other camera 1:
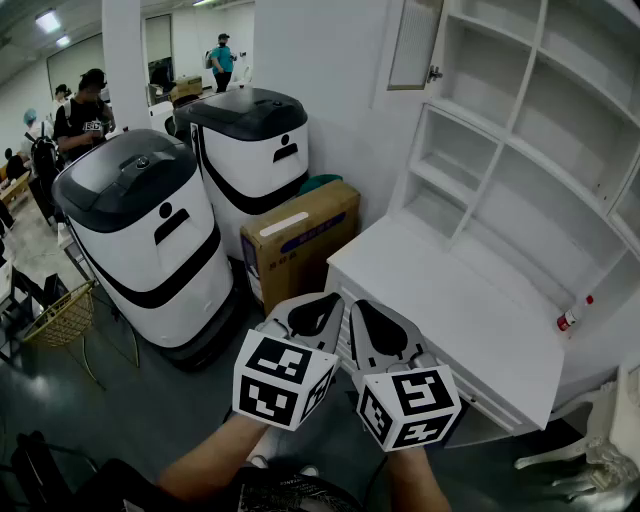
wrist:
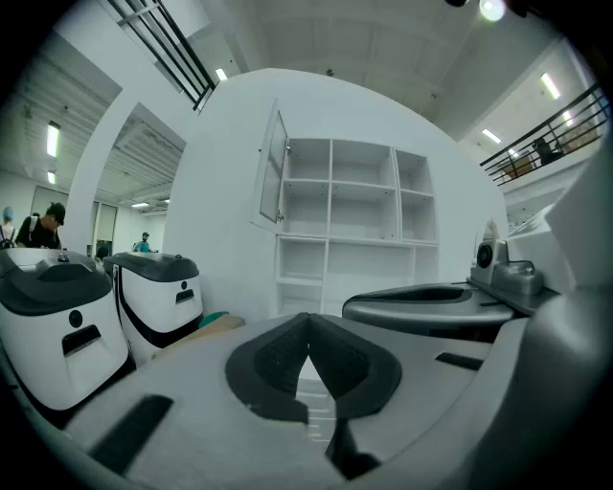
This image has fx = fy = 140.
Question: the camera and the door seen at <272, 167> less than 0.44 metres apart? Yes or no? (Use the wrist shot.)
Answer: No.

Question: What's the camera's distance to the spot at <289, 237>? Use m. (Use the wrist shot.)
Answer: Somewhere near 0.768 metres.

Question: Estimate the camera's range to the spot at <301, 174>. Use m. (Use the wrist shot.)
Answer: Around 1.038 metres.

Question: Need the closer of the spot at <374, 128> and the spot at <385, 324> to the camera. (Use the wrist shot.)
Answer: The spot at <385, 324> is nearer.

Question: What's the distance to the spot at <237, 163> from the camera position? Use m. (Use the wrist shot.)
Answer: That's 1.117 metres.

